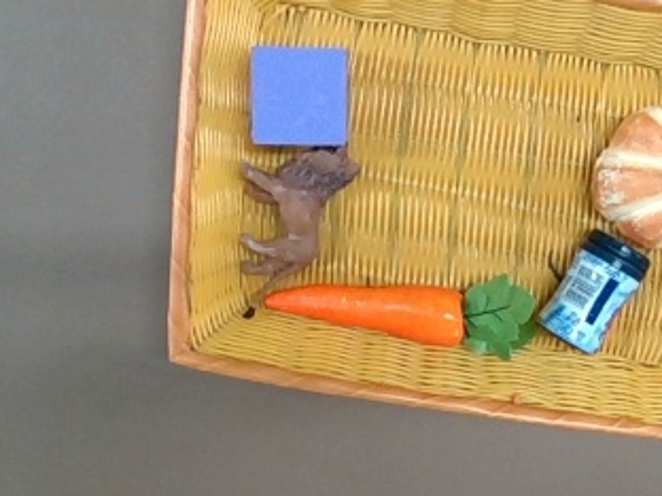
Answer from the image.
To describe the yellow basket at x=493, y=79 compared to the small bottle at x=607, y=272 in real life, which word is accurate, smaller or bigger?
Bigger.
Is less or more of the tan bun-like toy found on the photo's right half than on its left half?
More.
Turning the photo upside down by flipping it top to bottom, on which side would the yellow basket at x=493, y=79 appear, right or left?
Right.
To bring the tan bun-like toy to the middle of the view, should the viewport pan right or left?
Right.
